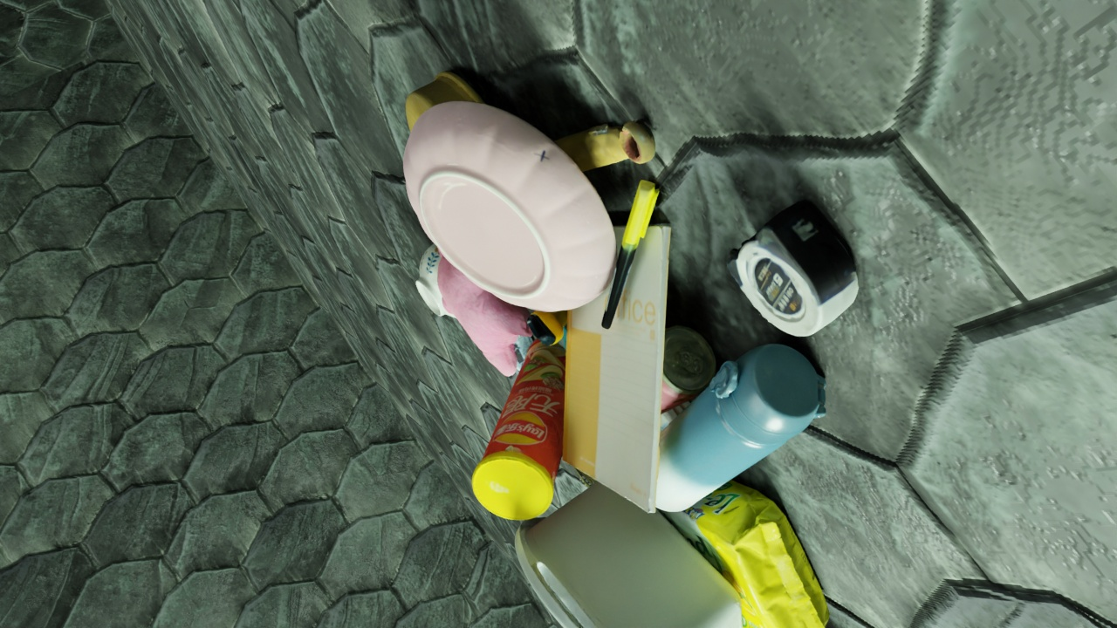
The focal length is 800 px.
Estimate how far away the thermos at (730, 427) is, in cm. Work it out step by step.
Opposite edges: (655, 497), (825, 382)
True size across the line of sight ~ 15.1 cm
Apparent size = sqrt((825 - 655)**2 + (497 - 382)**2) = 205 px
Depth = focal length * true size / apparent size = 800 * 15.1 / 205 = 58.9 cm
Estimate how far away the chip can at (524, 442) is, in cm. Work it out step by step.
Opposite edges: (564, 351), (490, 512)
True size across the line of sight ~ 17.1 cm
Apparent size = sqrt((564 - 490)**2 + (512 - 351)**2) = 177 px
Depth = focal length * true size / apparent size = 800 * 17.1 / 177 = 77.3 cm
